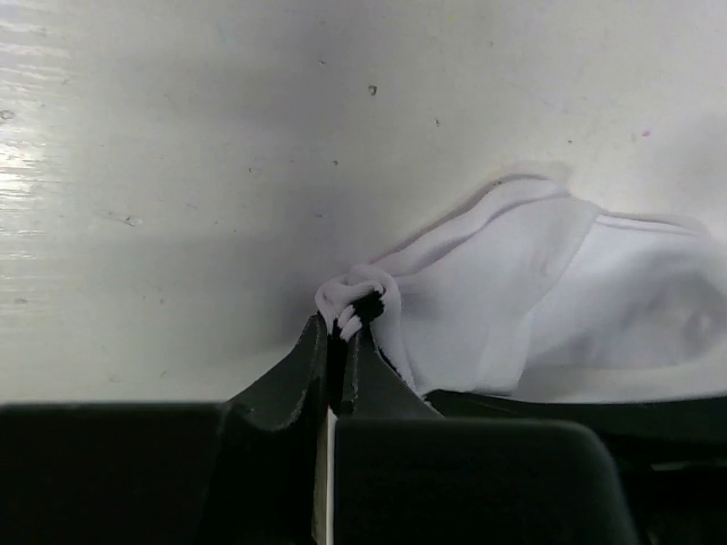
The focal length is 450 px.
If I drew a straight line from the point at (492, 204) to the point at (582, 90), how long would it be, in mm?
About 50 millimeters.
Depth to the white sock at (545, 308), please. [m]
About 0.201 meters.
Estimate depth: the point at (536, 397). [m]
About 0.213 meters.
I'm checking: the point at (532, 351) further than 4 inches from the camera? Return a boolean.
True
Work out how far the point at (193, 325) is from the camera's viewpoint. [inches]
About 5.5 inches.
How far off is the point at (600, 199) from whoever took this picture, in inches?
About 7.3 inches.
